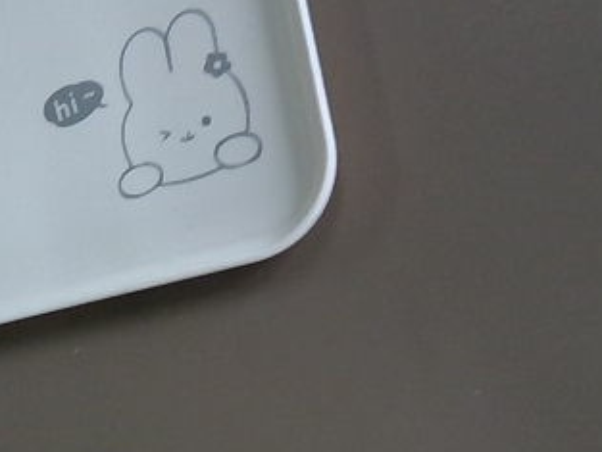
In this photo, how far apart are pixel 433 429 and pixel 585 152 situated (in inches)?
3.94

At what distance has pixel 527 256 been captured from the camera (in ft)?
0.94

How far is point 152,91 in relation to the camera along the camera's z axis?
1.106 ft

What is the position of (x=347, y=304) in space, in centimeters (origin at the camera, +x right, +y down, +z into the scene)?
(1.6, 2.7, 30.6)

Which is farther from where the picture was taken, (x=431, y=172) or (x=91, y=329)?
(x=91, y=329)

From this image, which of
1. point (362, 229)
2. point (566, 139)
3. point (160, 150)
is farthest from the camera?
point (160, 150)

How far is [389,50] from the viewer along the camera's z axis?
12.09 inches

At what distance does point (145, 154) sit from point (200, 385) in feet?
0.29

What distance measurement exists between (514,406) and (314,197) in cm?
9.3

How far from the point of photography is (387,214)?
0.995ft

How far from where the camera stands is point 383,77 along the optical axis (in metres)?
0.31

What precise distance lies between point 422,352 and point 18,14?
0.21m

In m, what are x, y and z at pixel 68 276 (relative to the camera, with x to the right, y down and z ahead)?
(-0.092, 0.020, 0.344)

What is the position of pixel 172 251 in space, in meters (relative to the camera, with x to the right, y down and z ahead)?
(-0.048, 0.009, 0.329)

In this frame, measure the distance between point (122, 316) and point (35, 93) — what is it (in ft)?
0.33

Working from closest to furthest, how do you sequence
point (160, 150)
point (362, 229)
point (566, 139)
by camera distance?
1. point (566, 139)
2. point (362, 229)
3. point (160, 150)

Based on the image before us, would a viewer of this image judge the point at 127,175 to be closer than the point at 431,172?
No

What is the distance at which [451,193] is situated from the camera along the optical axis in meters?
0.30

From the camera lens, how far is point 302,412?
0.31m

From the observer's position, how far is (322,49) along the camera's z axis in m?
0.32

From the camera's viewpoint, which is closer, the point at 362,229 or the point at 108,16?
the point at 362,229

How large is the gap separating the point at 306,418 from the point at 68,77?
0.16 metres

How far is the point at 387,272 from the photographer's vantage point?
30.2cm
